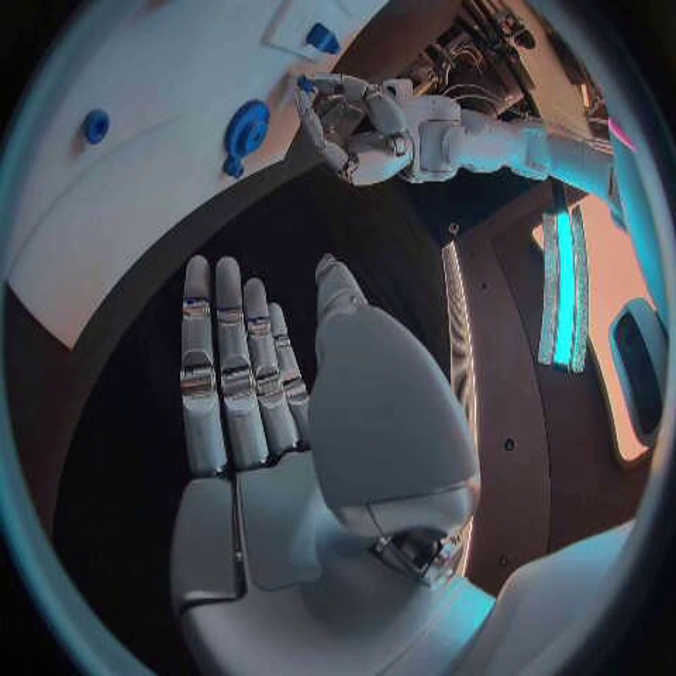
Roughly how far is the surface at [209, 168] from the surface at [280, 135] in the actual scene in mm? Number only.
142
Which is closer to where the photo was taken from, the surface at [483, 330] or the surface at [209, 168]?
surface at [209, 168]
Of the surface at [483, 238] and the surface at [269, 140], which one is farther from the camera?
surface at [483, 238]
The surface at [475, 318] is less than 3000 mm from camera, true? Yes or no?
yes
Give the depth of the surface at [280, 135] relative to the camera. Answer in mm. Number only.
230
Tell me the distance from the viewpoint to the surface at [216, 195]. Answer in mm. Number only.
201
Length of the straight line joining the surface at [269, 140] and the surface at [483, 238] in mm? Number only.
3023
